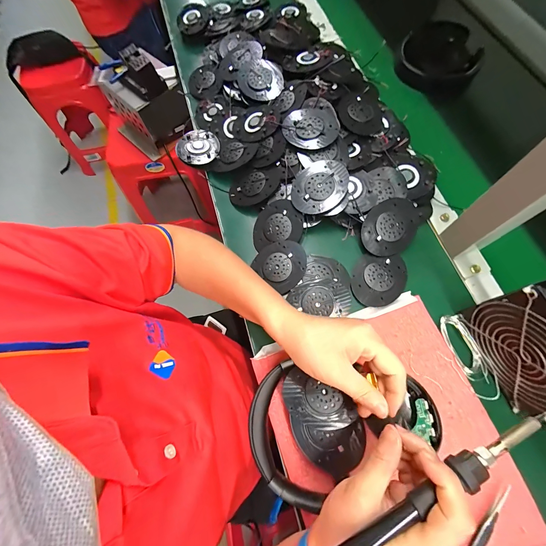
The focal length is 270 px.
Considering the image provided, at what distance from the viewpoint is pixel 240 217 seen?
1.382 feet

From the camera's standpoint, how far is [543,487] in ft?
0.953

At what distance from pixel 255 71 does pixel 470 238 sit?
0.412 meters

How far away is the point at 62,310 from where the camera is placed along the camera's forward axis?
0.203m

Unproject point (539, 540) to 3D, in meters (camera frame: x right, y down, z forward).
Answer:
(0.264, 0.266, 0.264)

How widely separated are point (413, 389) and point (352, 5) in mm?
981

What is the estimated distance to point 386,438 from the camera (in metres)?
0.216

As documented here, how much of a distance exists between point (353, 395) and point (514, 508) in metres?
0.225

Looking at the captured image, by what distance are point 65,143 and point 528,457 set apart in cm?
175.3

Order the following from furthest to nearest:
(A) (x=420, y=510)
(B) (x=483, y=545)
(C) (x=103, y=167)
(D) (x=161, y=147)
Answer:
1. (C) (x=103, y=167)
2. (D) (x=161, y=147)
3. (B) (x=483, y=545)
4. (A) (x=420, y=510)

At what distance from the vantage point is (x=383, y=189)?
37.9 centimetres

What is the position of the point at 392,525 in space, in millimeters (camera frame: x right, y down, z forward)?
(81, 171, 180)

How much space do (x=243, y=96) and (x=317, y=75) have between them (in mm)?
125

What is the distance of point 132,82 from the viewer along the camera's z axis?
2.152 ft

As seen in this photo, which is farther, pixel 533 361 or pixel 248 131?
pixel 248 131

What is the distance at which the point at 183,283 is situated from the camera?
1.136ft

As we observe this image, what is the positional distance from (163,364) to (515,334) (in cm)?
35.8

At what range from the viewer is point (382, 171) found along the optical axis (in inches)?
15.34

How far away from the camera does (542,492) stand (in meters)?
0.290

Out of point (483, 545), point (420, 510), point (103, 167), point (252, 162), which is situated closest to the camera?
point (420, 510)

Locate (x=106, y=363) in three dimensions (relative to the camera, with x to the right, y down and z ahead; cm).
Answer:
(-13.3, 7.2, 21.2)

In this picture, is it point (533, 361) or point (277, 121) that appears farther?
point (277, 121)

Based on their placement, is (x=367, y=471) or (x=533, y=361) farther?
(x=533, y=361)
